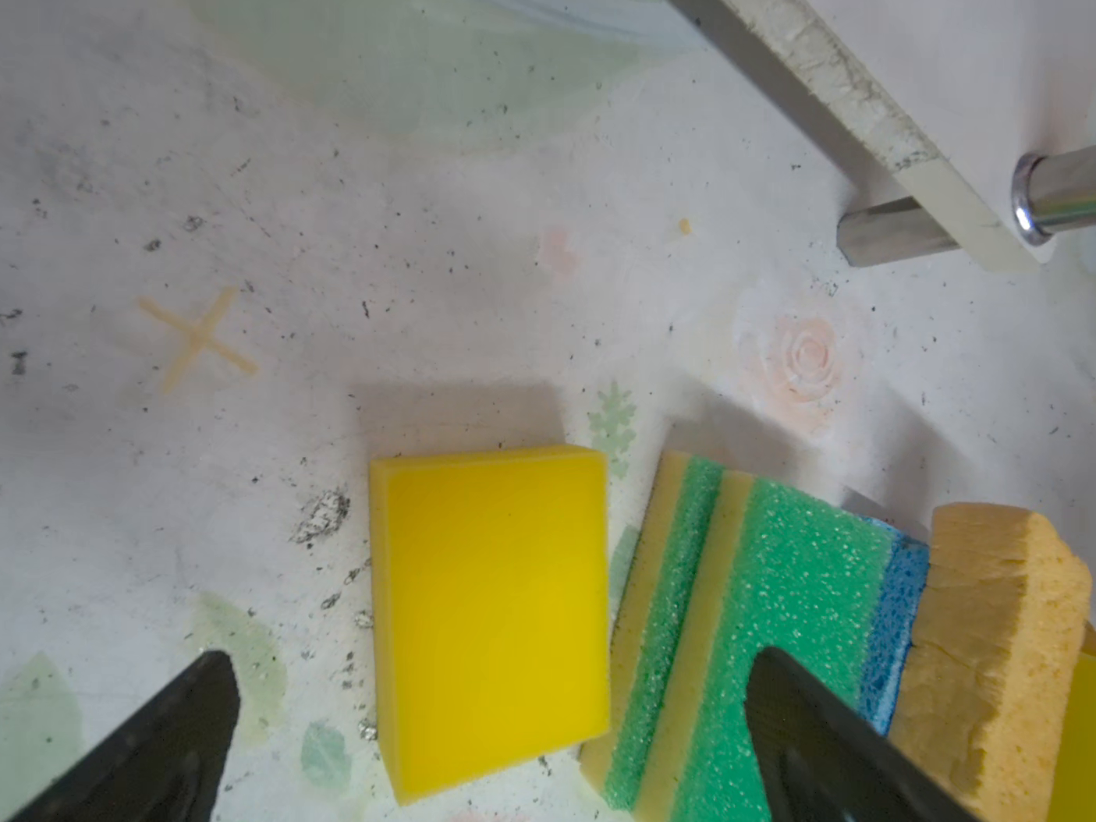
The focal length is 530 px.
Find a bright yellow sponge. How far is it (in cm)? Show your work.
Position in the image: (485, 526)
Edges: (486, 453), (498, 768)
Apparent size = sqrt((498 - 486)^2 + (768 - 453)^2) = 315 px
Actual size ≈ 8.8 cm
Distance from the camera = focal length * actual size / apparent size = 530 * 8.8 / 315 = 14.8 cm
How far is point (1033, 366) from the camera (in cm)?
31.6
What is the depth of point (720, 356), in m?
0.220
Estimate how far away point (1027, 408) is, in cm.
31.3
